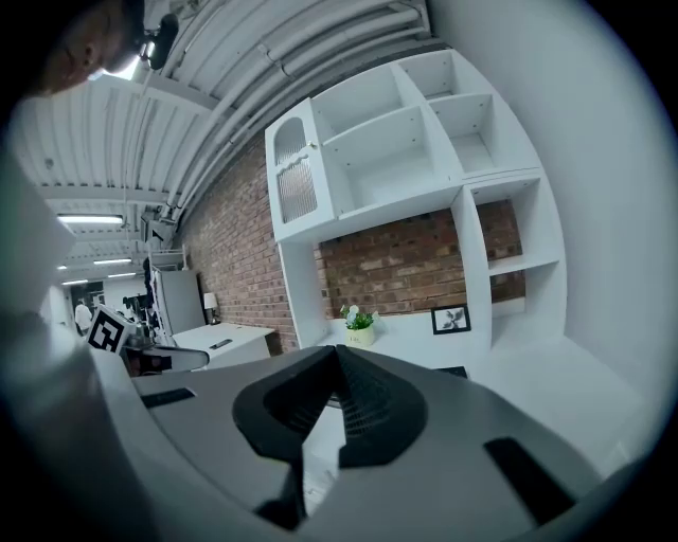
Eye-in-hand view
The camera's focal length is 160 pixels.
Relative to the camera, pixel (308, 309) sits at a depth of 75.7 centimeters.
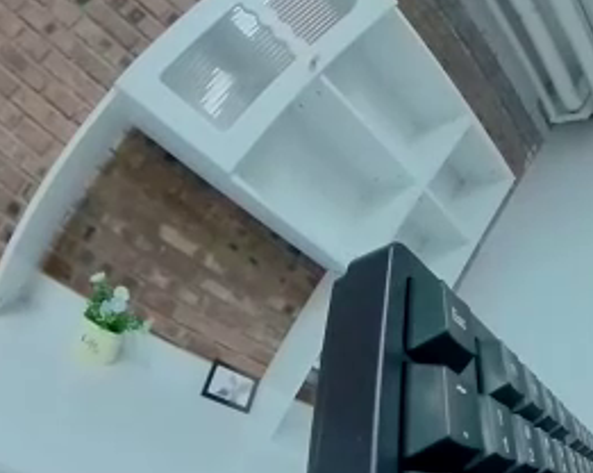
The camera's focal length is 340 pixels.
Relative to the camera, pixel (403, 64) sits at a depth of 104.2 centimeters.
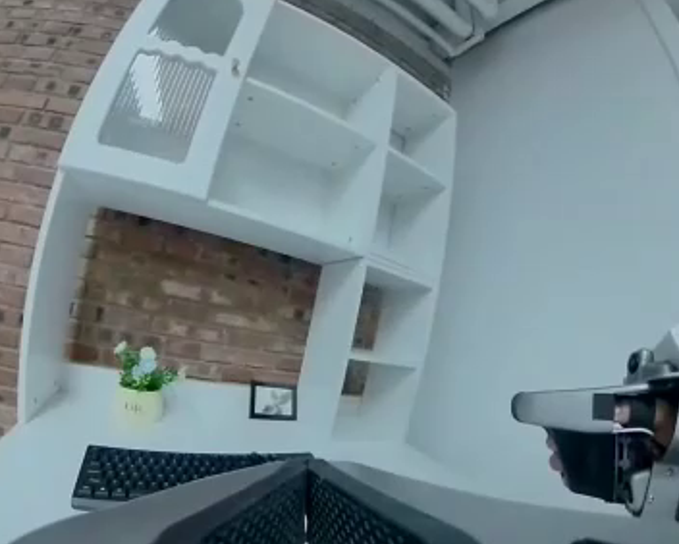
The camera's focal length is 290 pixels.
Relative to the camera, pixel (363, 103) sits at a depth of 95.2 centimeters.
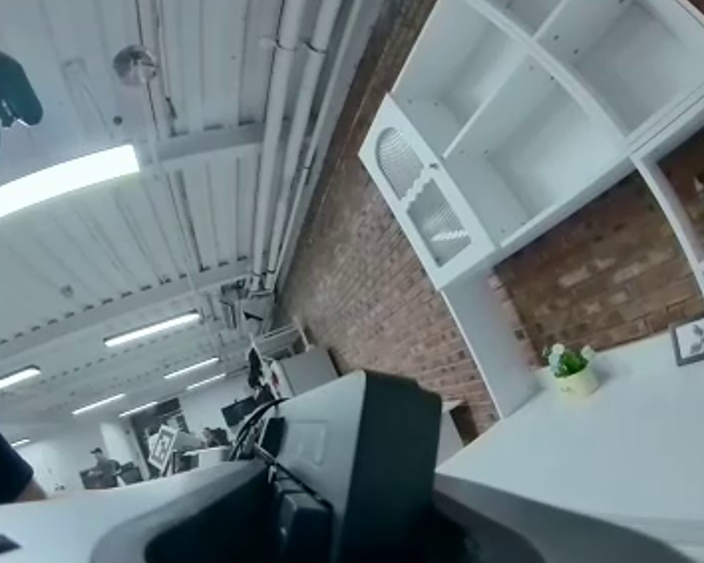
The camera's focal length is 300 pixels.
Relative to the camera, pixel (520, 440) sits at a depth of 72.5 centimeters.
